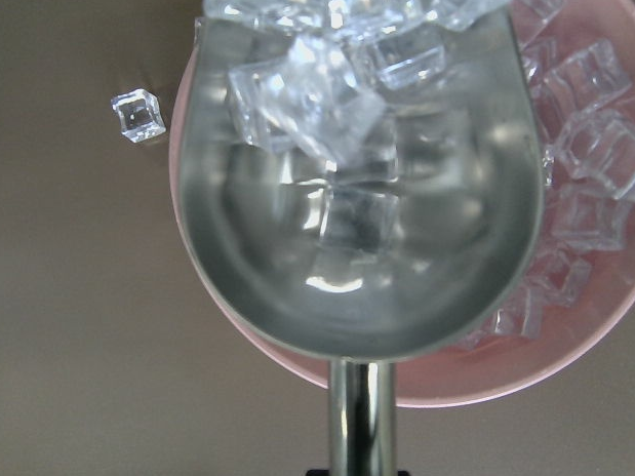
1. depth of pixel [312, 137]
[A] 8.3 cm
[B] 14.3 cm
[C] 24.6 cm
[B] 14.3 cm
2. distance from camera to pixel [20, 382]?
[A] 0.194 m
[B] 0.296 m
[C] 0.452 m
[B] 0.296 m
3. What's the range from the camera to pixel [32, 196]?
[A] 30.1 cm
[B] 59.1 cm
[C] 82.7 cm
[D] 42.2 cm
[A] 30.1 cm
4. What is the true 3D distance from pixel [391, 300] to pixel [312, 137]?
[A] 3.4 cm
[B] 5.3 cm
[B] 5.3 cm
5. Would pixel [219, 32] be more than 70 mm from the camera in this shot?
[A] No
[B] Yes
[B] Yes
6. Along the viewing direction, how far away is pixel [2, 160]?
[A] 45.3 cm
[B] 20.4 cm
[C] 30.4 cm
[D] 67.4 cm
[C] 30.4 cm
